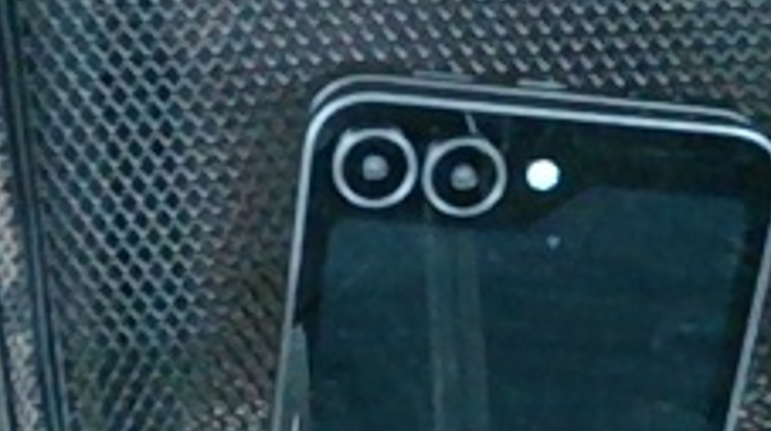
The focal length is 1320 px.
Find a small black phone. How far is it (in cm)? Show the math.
Position in the image: (528, 266)
Edges: (291, 315), (744, 363)
Apparent span = sqrt((744 - 291)**2 + (363 - 315)**2) = 456 px
True span ~ 7.3 cm
Depth = focal length * true span / apparent span = 1320 * 7.3 / 456 = 21.1 cm
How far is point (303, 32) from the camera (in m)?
0.209
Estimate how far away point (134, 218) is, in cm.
21.7
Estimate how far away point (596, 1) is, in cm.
20.6
